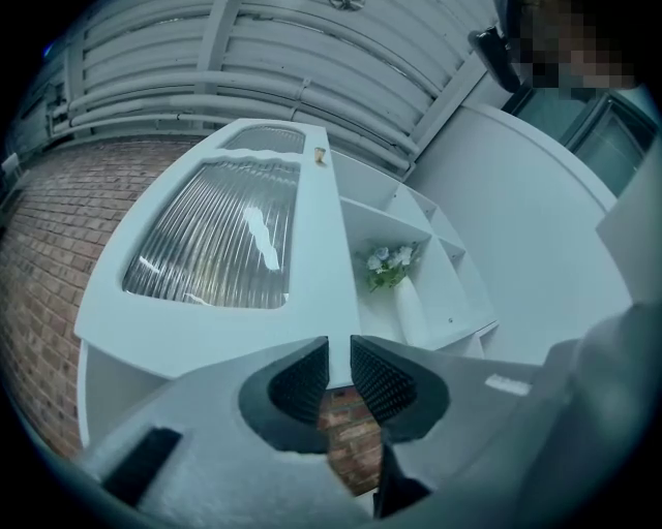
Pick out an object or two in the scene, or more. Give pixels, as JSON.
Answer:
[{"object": "ribbed glass pane", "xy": [271, 271]}]

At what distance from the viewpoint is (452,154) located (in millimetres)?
942

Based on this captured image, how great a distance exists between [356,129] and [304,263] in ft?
4.177

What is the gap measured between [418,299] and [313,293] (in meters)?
0.410

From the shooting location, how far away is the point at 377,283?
47.7 centimetres

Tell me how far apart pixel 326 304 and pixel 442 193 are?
55.19 inches

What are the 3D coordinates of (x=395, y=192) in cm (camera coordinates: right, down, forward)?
(28.7, -32.7, 66.7)

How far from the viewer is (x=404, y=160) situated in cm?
110.2

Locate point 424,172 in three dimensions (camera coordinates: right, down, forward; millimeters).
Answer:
(838, -840, 1209)

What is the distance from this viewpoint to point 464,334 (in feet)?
0.934

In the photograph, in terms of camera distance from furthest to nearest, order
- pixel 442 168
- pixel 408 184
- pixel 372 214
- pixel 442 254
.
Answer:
pixel 408 184 → pixel 442 168 → pixel 442 254 → pixel 372 214

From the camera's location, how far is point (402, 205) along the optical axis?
2.053 feet

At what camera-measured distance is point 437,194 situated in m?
1.092

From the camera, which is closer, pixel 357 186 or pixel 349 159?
pixel 349 159

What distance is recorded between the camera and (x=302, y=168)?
0.677 ft

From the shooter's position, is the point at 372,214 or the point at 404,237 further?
the point at 404,237

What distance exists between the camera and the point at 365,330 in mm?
465

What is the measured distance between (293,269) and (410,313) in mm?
396
